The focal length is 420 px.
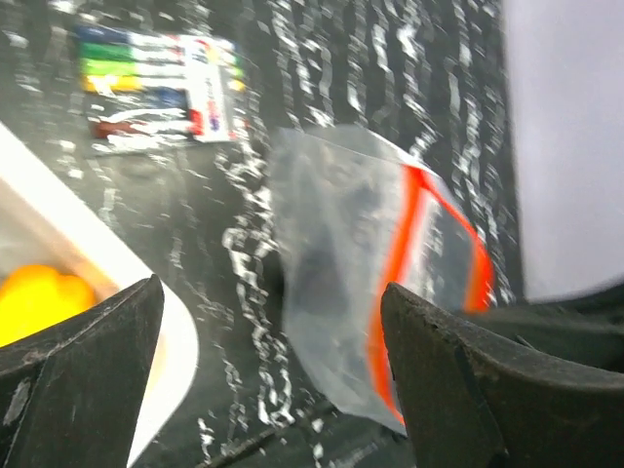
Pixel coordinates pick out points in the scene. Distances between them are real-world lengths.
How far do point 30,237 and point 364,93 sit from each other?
38.7cm

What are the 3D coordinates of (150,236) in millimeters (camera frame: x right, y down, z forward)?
(-140, 2, 354)

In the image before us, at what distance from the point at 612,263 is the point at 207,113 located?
64.1 cm

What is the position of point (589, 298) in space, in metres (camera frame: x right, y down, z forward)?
(0.155, 0.037, 0.249)

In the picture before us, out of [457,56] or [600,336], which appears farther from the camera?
[457,56]

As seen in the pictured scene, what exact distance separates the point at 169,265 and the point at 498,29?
631mm

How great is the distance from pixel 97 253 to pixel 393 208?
0.154m

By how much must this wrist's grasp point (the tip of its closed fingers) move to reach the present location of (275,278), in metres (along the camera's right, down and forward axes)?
(-0.023, 0.026, 0.285)

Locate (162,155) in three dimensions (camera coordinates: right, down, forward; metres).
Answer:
(-0.131, -0.069, 0.359)

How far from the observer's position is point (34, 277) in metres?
0.255

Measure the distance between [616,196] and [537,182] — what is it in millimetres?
110

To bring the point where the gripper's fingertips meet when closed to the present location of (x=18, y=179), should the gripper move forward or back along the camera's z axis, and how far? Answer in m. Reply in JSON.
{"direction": "forward", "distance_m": 0.028}

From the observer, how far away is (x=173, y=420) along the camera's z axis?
0.366 m

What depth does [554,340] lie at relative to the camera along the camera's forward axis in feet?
0.779

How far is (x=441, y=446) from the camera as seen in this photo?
3.71 inches

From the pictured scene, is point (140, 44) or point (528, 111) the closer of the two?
point (140, 44)

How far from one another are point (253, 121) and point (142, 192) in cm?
13.4

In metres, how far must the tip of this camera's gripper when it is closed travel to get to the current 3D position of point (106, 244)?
0.101

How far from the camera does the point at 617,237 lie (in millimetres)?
661

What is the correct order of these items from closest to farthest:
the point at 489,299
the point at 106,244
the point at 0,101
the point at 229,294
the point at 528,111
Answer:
1. the point at 106,244
2. the point at 0,101
3. the point at 229,294
4. the point at 489,299
5. the point at 528,111

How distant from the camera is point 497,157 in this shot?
68.5 centimetres

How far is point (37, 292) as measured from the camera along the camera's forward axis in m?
0.251

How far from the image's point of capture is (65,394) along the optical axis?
0.255 feet

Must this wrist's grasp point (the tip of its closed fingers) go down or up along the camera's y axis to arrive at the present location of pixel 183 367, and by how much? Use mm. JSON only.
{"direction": "down", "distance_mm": 52}

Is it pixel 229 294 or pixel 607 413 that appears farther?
pixel 229 294

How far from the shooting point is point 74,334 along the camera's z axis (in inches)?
3.48

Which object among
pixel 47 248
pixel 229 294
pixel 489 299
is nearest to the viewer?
pixel 47 248
